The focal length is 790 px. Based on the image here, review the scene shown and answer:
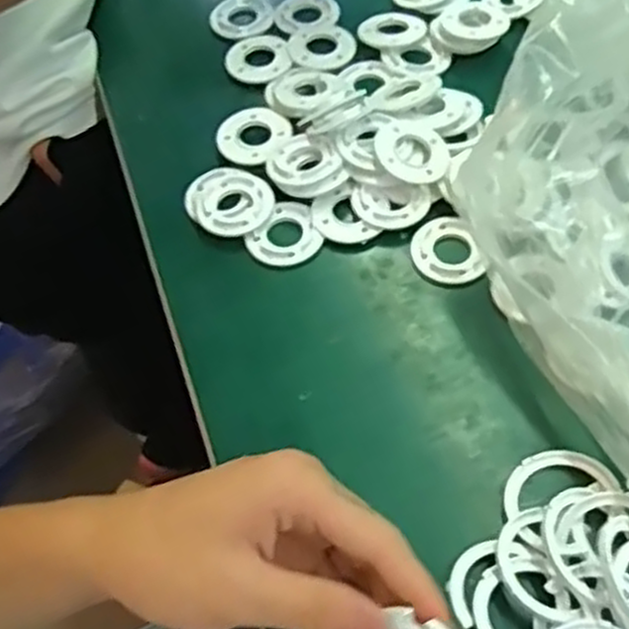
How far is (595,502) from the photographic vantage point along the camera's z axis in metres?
0.34

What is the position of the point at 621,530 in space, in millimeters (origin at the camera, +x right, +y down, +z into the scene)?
(133, 93, 335)

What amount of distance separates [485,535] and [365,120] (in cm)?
24.6

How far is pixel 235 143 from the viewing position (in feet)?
1.60

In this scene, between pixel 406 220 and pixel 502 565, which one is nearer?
pixel 502 565

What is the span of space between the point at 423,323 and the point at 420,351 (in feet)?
0.06

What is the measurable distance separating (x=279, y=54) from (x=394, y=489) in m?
0.31

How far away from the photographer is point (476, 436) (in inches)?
15.06

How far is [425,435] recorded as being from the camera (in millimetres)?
385

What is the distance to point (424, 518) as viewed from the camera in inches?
14.14

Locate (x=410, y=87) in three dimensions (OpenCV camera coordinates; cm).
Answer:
(6.0, -14.1, 48.9)

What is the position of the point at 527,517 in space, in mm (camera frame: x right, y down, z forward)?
(96, 92, 350)

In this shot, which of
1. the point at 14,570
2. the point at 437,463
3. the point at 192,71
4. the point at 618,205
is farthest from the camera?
the point at 192,71

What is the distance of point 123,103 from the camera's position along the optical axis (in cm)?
53.5

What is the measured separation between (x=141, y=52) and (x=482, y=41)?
0.24 m

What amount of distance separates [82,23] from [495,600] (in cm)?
45.2

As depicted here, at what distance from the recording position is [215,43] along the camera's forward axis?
55.5 centimetres

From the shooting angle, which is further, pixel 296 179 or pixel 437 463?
pixel 296 179

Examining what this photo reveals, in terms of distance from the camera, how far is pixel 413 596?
276mm

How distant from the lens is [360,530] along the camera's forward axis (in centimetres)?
27.9

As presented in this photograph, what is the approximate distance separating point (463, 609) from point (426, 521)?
0.142 feet

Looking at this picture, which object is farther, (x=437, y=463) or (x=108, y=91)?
(x=108, y=91)

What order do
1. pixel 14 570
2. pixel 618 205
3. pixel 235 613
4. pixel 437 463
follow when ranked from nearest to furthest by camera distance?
pixel 235 613 → pixel 14 570 → pixel 437 463 → pixel 618 205
